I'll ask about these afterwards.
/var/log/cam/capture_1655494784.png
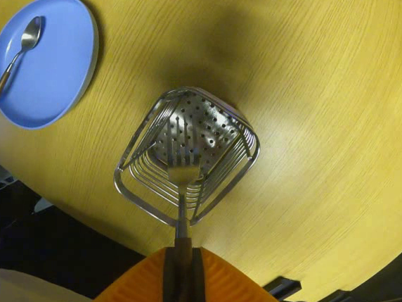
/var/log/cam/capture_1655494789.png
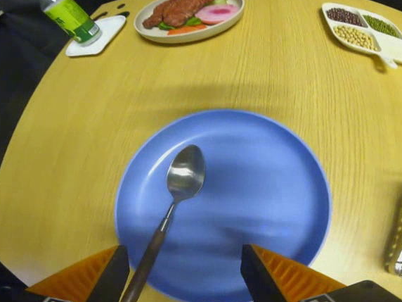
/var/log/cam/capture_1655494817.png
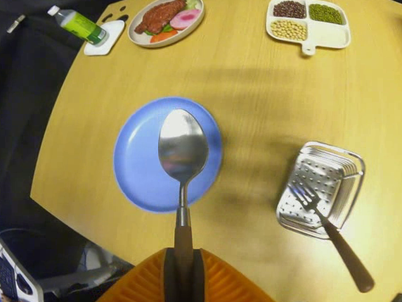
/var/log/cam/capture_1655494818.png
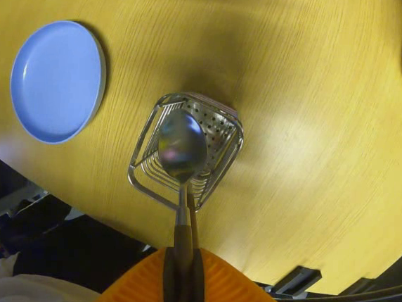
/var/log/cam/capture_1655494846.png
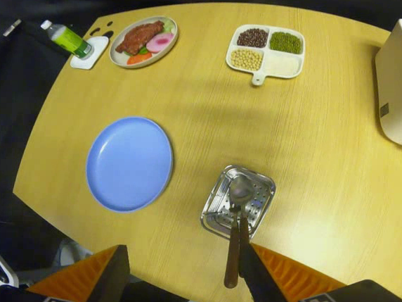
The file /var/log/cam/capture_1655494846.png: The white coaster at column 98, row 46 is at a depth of 61 centimeters.
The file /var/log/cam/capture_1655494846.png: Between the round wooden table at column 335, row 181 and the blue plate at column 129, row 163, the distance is 39 centimeters.
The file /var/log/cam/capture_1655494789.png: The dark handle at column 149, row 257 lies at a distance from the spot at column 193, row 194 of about 8 centimeters.
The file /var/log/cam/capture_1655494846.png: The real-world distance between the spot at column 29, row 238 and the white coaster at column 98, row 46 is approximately 133 centimeters.
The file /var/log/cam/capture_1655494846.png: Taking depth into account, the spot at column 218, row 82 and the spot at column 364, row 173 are 34 centimeters apart.
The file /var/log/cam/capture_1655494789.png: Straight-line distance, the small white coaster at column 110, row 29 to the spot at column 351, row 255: 60 centimeters.
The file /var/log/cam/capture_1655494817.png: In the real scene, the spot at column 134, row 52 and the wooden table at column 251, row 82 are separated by 31 centimeters, point to point.
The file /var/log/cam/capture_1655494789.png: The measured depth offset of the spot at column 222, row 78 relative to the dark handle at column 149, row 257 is 9 centimeters.
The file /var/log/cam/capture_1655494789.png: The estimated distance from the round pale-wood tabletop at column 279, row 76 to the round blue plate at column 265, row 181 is 16 centimeters.
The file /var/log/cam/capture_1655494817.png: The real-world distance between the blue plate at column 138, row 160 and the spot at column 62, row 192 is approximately 27 centimeters.
